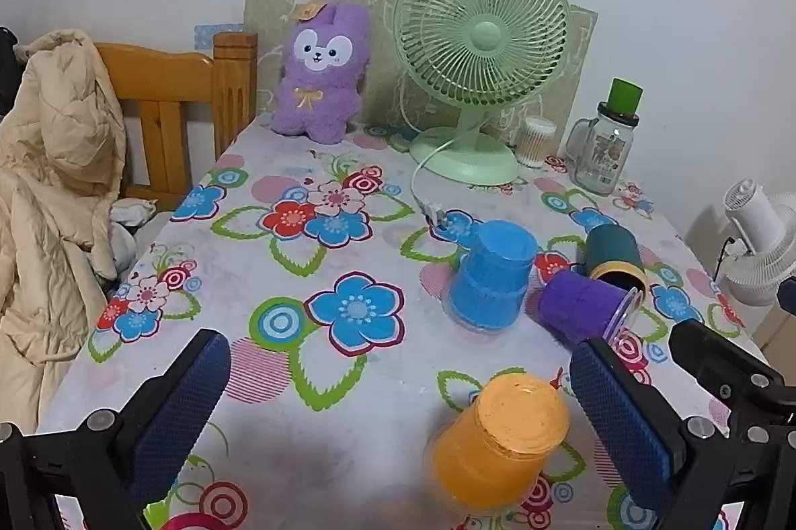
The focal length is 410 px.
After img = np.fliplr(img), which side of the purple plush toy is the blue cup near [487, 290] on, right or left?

left

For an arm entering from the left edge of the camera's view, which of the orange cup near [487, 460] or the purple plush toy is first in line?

the purple plush toy

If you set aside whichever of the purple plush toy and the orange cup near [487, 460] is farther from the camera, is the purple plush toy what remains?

no

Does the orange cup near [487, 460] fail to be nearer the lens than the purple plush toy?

no

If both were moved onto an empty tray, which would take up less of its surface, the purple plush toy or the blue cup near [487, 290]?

the blue cup

